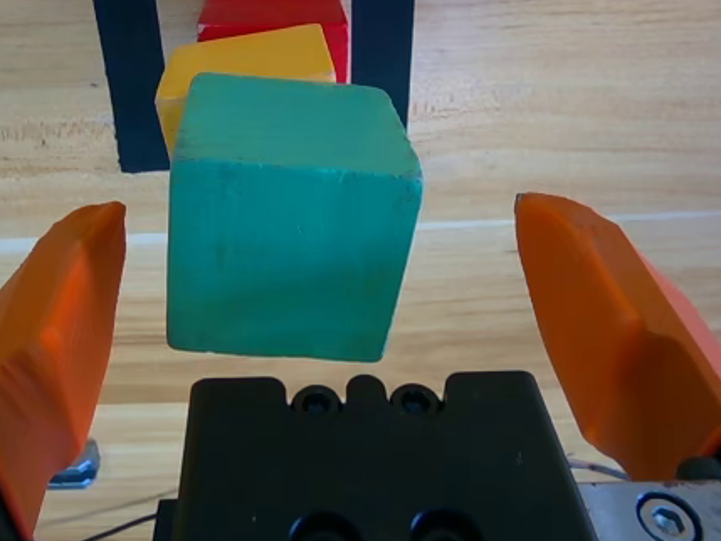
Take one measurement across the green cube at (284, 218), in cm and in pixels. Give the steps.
Real size ~ 3.8 cm
Edges: (171, 211), (415, 227)
Size in the image = sqrt((415 - 171)**2 + (227 - 211)**2) = 245 px
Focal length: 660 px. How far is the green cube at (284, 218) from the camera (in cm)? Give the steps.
Distance from the camera = focal length * real size / size in the image = 660 * 3.8 / 245 = 10.2 cm
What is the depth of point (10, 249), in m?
0.256
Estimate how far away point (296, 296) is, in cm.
10.8
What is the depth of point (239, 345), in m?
0.114
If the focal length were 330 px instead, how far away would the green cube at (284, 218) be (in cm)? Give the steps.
Distance from the camera = focal length * real size / size in the image = 330 * 3.8 / 245 = 5.1 cm
